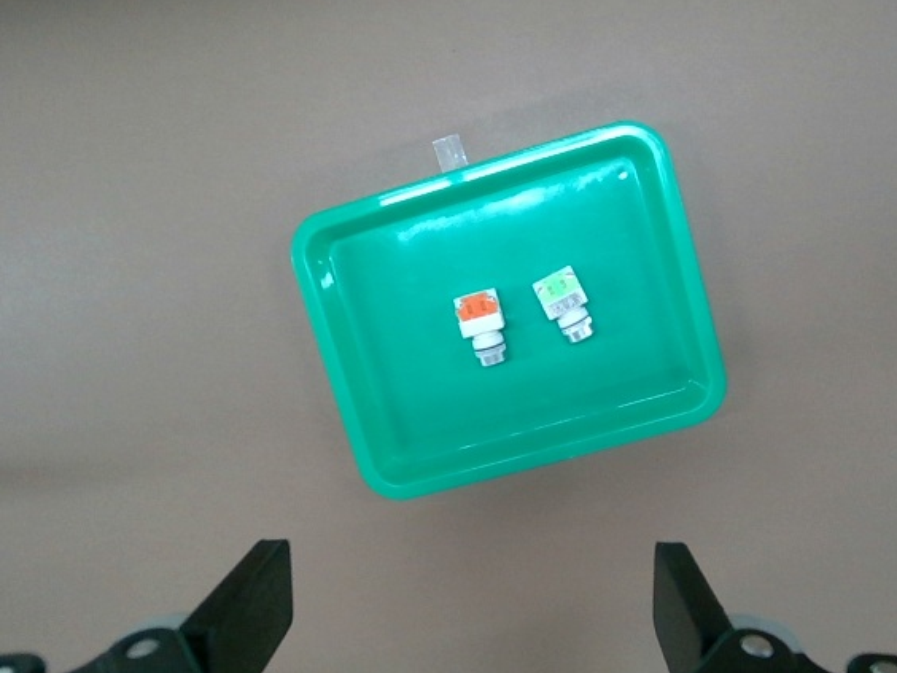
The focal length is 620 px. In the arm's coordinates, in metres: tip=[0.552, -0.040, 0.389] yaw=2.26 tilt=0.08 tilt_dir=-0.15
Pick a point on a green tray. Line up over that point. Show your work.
Green tray: pixel (589, 201)
Where the gripper would land: (529, 330)
Gap right in the picture ≈ 0.053 m
Gap up in the picture ≈ 0.113 m
Picture right, in the arm's axes = (cos(yaw), sin(yaw)) = (cos(2.26), sin(2.26)) = (-0.636, 0.772)
Picture up, in the arm's axes = (-sin(yaw), cos(yaw)) = (-0.772, -0.636)
Move = gap right · picture right + gap up · picture up = 0.053 · (-0.636, 0.772) + 0.113 · (-0.772, -0.636) = (-0.121, -0.031) m
Target = tip + move = (0.552, -0.040) + (-0.121, -0.031) = (0.431, -0.071) m
Distance to move = √((-0.121)² + (-0.031)²) = 0.125 m
Already lined up (within 0.02 m)? 0.125 ≥ 0.02, so no
